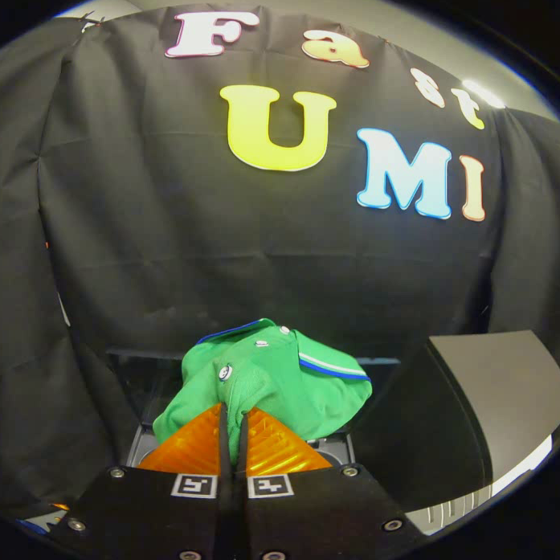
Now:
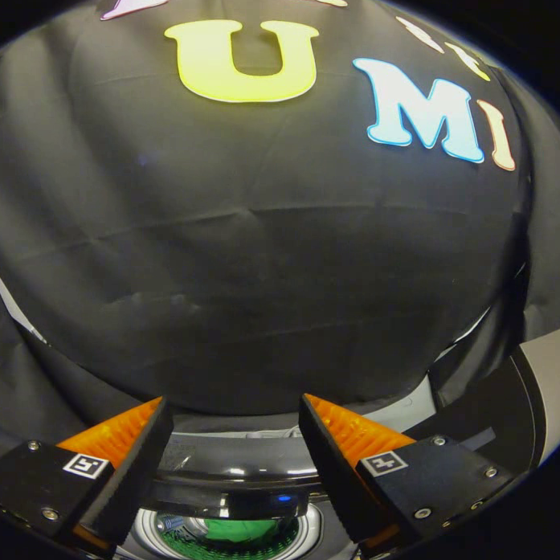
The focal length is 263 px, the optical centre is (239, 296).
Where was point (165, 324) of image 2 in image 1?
[189, 334]
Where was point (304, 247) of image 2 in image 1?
[301, 283]
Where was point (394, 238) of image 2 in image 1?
[369, 279]
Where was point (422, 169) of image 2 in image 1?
[396, 226]
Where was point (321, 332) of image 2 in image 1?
hidden
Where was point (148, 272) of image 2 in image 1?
[184, 292]
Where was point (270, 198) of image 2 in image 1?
[280, 245]
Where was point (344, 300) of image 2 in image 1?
[327, 326]
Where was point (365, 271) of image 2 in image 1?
[345, 304]
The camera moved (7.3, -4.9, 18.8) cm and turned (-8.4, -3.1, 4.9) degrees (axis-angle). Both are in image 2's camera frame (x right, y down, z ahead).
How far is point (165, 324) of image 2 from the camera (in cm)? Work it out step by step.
Same point in image 1: (189, 334)
Lens distortion: too large to triangulate
Depth ≈ 60.7 cm
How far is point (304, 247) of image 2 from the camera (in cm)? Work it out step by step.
Same point in image 1: (301, 283)
Lens distortion: too large to triangulate
Depth ≈ 55.9 cm
